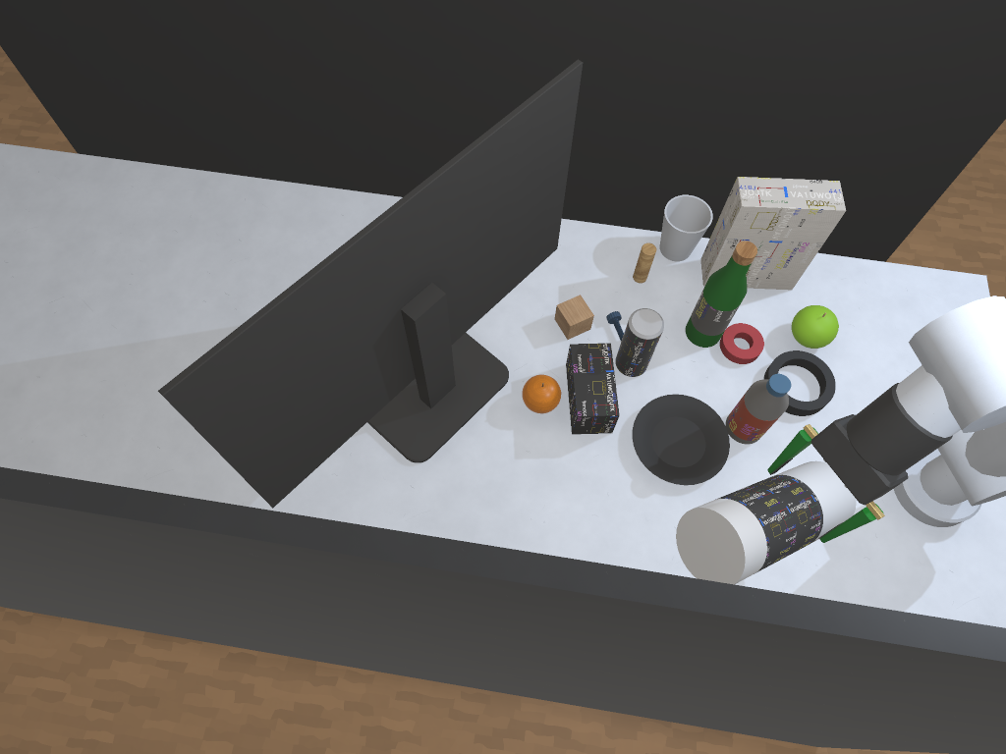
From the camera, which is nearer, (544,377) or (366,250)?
(366,250)

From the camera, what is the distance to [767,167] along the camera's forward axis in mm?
1494

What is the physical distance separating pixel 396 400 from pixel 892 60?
1.021 m

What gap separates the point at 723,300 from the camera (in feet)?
3.522

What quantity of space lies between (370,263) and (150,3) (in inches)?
38.73

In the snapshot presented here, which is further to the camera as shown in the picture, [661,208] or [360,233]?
[661,208]

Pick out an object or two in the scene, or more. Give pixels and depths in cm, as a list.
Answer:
- bottle (758,408): 102.5 cm

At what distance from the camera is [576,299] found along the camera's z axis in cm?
118.3

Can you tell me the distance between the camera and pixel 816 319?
115.0 cm

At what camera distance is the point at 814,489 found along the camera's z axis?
0.840 metres

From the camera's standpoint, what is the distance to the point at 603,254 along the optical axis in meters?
1.279

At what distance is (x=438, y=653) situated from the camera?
3.290ft

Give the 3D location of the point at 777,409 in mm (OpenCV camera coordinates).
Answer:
(388, 47, 1018)

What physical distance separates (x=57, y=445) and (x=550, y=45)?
3.505ft

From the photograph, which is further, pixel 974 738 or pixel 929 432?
pixel 974 738

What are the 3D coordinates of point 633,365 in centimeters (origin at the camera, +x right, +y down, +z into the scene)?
(20.5, -1.8, 113.3)

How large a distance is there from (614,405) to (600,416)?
0.027 metres

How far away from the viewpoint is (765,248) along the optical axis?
114.9 cm
